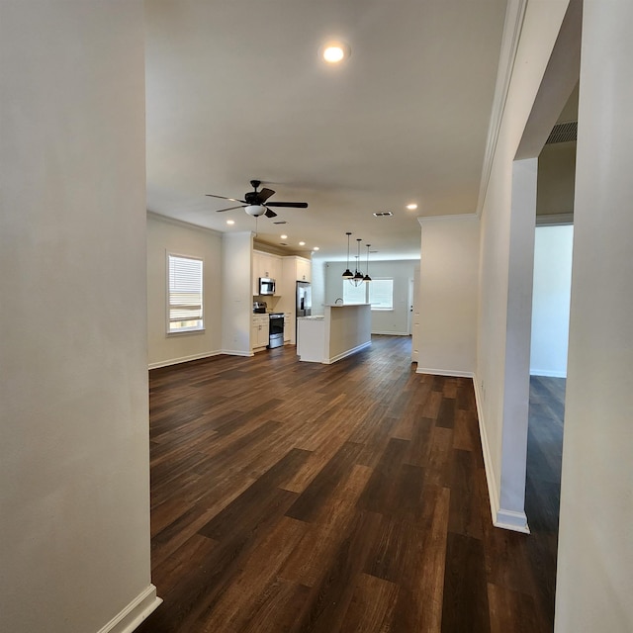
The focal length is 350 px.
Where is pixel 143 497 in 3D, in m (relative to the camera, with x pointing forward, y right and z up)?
(1.46, -0.73, -0.76)

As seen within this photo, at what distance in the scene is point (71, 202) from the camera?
3.74 ft

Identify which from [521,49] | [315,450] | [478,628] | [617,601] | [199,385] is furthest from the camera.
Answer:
[199,385]

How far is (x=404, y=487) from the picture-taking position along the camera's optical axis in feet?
7.98

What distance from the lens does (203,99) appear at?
98.6 inches

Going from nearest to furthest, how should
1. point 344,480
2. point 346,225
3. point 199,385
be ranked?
point 344,480 < point 199,385 < point 346,225

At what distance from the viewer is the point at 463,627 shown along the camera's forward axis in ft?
4.59

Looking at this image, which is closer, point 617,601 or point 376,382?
point 617,601

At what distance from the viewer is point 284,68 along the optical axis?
85.0 inches

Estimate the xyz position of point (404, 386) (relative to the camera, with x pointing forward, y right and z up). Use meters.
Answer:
(5.14, 1.30, -1.04)

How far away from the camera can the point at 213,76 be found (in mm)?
2252

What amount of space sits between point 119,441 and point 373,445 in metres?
2.27

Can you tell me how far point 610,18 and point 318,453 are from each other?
2896 millimetres

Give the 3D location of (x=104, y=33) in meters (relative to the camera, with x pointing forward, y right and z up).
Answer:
(1.23, -0.75, 1.01)

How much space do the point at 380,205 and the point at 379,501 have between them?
4117mm

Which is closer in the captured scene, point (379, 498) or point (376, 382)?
point (379, 498)

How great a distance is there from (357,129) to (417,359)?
4.56 meters

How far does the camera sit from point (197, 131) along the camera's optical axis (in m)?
2.99

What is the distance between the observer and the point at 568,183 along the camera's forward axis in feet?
13.7

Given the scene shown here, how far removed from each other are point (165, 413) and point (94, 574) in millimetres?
2744

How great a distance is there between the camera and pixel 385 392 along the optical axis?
4824 mm

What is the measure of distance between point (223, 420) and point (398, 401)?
2.17 m
